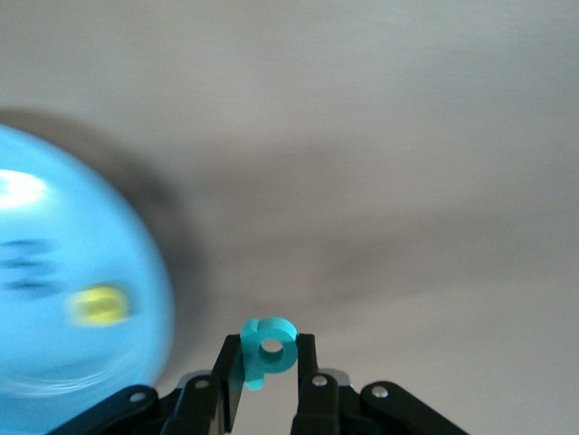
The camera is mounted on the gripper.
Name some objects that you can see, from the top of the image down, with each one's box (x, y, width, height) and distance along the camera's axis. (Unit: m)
- blue plate: [0, 125, 174, 309]; 0.218 m
- yellow plastic piece: [70, 285, 58, 41]; 0.214 m

